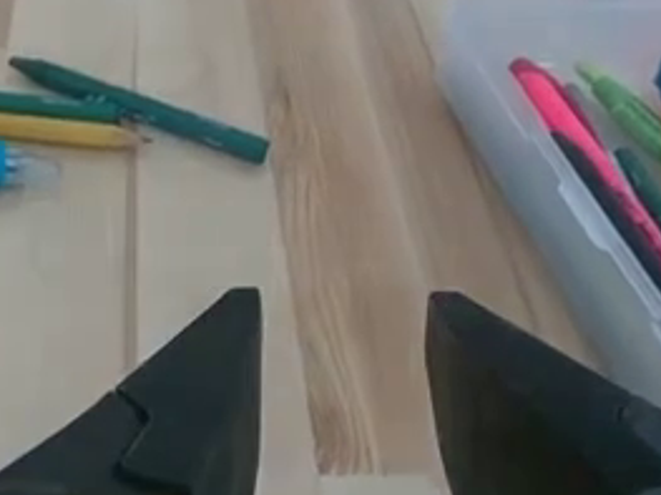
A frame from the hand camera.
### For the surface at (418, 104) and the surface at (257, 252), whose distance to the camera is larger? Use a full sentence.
Given the surface at (418, 104) and the surface at (257, 252), the farther one from the lens is the surface at (418, 104).

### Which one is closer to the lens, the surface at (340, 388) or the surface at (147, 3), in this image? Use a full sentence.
Of the surface at (340, 388) and the surface at (147, 3), the camera is closer to the surface at (340, 388).

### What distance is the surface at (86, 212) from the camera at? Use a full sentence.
The camera sees the surface at (86, 212) at a depth of 23.1 centimetres.

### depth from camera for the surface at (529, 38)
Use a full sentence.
The distance between the lens and the surface at (529, 38) is 32.3 centimetres.

